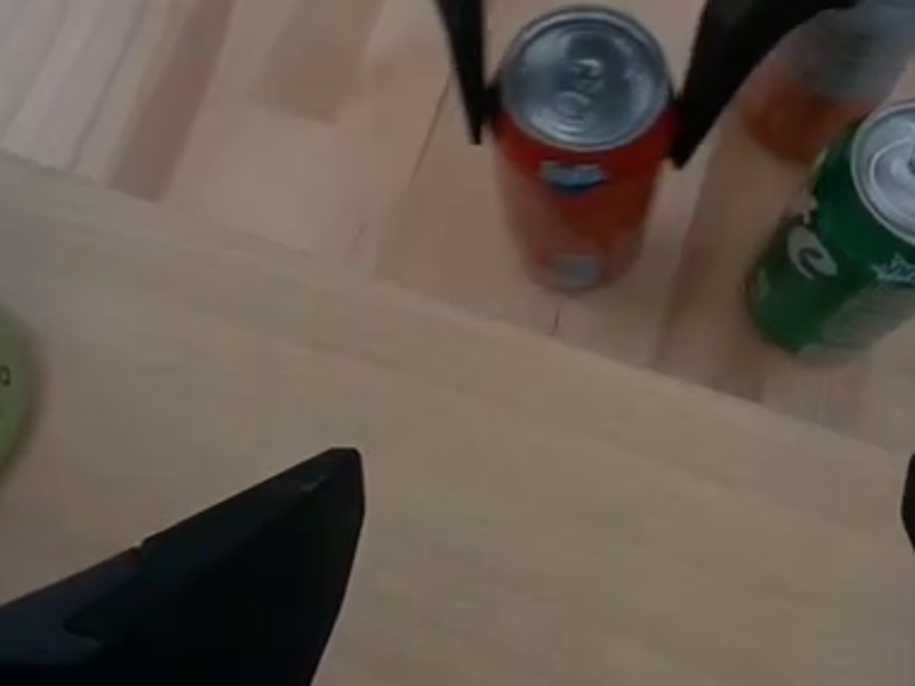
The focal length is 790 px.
> To make the red can near [583, 117] bump the green can near [889, 237] by a sideways shove, should the shove go leftward or rightward, as the camera sees it?
rightward
> After a 90-degree counterclockwise rotation of the image, is the red can near [583, 117] positioned above or below the green can near [889, 237]?
below
> Which side of the photo, bottom or top, should a crop start from so that the green can near [889, 237] disappears before the red can near [583, 117]?
bottom
